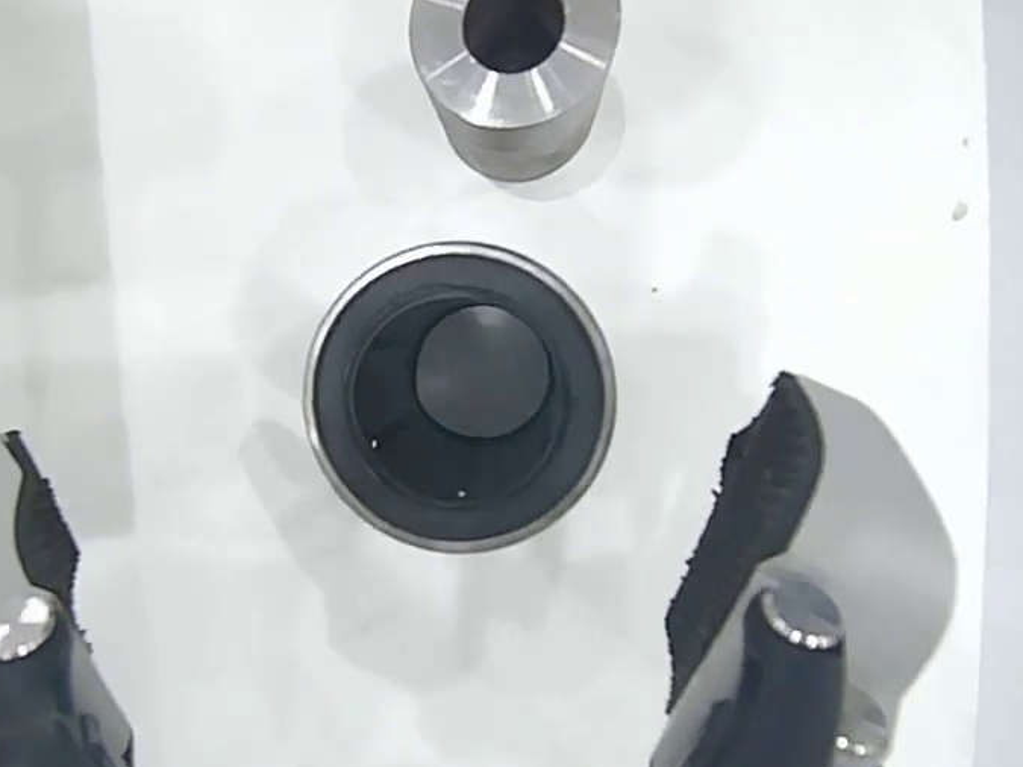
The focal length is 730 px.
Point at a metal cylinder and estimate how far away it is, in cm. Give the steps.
Pixel: (516, 15)
Edges: (410, 17), (607, 73)
Apparent span = sqrt((607 - 410)**2 + (73 - 17)**2) = 205 px
True span ~ 3.7 cm
Distance = focal length * true span / apparent span = 730 * 3.7 / 205 = 13.2 cm
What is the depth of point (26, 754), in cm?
7.2
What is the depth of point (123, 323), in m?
0.200
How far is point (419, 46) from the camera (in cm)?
13.0
